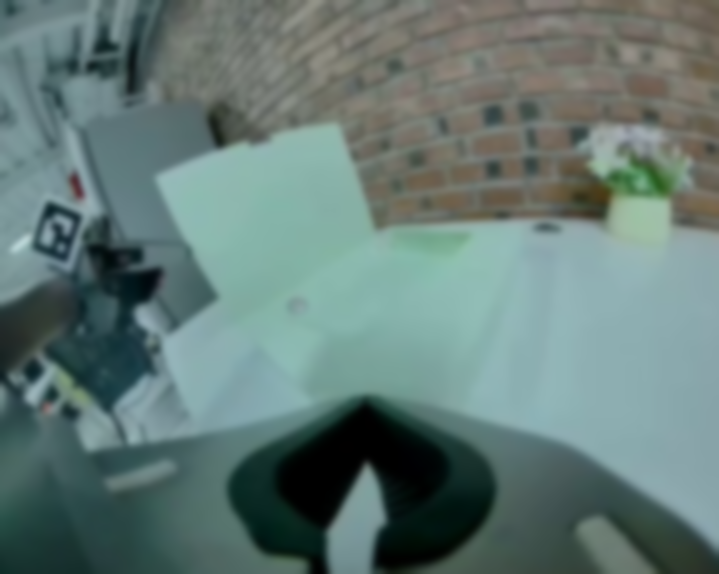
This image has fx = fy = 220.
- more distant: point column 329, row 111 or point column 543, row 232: Point column 329, row 111.
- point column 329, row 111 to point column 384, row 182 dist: 263mm.
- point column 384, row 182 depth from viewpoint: 570mm.
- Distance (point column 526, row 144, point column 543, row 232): 198mm.
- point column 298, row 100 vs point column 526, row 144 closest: Point column 526, row 144.
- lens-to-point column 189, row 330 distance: 432mm.
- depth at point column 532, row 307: 203mm.
